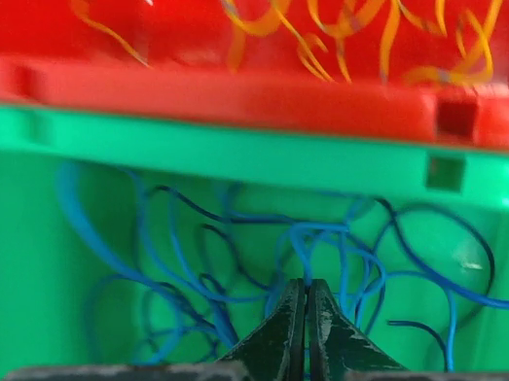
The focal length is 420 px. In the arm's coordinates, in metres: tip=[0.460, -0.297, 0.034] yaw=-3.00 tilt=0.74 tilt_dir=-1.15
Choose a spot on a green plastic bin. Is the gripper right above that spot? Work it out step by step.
Green plastic bin: pixel (17, 271)
Going straight down, the gripper lands at: (318, 275)
Error right in the image ≈ -0.077 m
Error up in the image ≈ 0.013 m
Image right, in the arm's axes = (cos(yaw), sin(yaw)) = (cos(-3.00), sin(-3.00)) = (-0.990, -0.141)
Image up, in the arm's axes = (-sin(yaw), cos(yaw)) = (0.141, -0.990)
Move = error right × image right + error up × image up = -0.077 × (-0.990, -0.141) + 0.013 × (0.141, -0.990) = (0.078, -0.002) m
Target = tip + move = (0.460, -0.297) + (0.078, -0.002) = (0.538, -0.299) m
Length of the move = √(0.078² + (-0.002)²) = 0.078 m
Lined up (within 0.02 m)? 0.078 ≥ 0.02, so no
